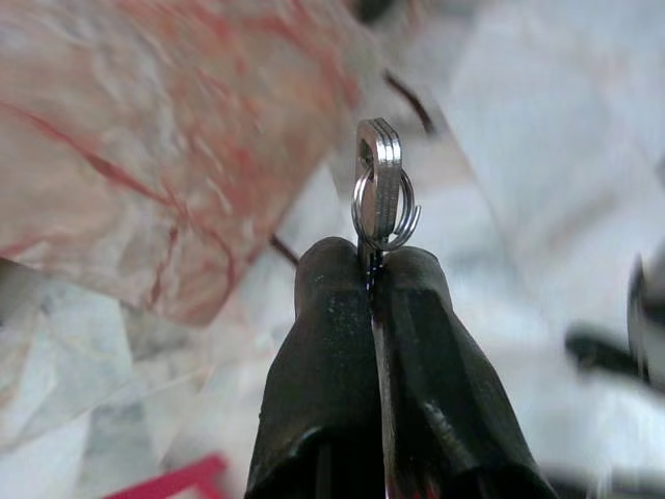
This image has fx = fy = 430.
Which would the camera see as farther away: the key at (379, 178) or the point at (149, 48)?
Answer:
point at (149, 48)
For this image, is the camera closer to the point at (600, 161) or not, when compared with the point at (104, 362)?
Answer:
Yes.
depth of the point at (219, 203)
Give it in cm.
Answer:
64.2
how far the point at (219, 203) from the key at (379, 178)
Give it in cm.
Answer:
59.9
How far is the point at (40, 441) located from the point at (600, 161)? Give it in cm.
Answer:
142.4
Estimate how far from the lens the point at (580, 35) is. Give it in cm.
Answer:
97.0
Estimate the distance between the camera and the point at (546, 116). Give it in cm.
Answer:
92.3
